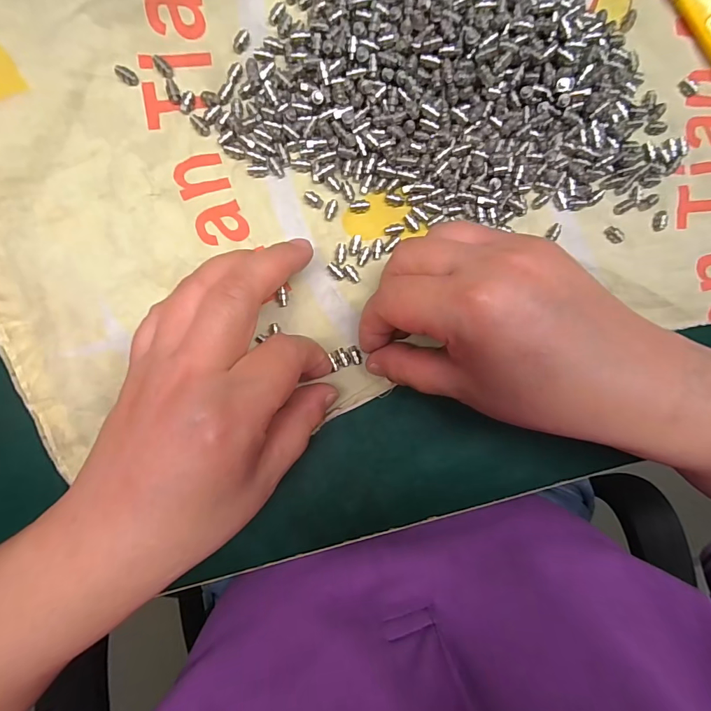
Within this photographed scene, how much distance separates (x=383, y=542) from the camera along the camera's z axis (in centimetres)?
23.2

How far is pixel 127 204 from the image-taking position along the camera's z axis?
0.672ft

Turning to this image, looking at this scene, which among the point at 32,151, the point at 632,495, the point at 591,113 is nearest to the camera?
the point at 32,151

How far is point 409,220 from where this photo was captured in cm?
21.4

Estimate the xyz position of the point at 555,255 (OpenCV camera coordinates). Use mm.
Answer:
(78, -39, 161)

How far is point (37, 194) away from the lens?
0.644 feet

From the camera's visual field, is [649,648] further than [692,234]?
No

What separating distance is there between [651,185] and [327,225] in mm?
179

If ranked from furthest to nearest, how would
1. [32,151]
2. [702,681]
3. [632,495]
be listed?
1. [632,495]
2. [32,151]
3. [702,681]

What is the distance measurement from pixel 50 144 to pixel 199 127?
69mm

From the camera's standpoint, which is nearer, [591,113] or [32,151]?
[32,151]

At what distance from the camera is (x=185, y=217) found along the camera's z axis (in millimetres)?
206

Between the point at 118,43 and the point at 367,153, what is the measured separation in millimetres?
129

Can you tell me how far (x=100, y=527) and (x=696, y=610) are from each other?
26.1 cm

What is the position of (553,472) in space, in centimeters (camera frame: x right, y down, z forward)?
(10.9, 6.5, 22.9)

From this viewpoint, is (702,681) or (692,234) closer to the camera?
(702,681)

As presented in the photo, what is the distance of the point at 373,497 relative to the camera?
0.22 m

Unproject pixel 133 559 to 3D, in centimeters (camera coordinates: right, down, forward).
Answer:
(-8.0, 7.3, 14.8)

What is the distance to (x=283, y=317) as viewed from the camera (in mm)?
214

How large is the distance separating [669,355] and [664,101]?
161 millimetres

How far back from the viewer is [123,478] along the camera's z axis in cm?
14.9

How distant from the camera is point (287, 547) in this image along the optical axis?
0.22 meters

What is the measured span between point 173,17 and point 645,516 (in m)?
0.53
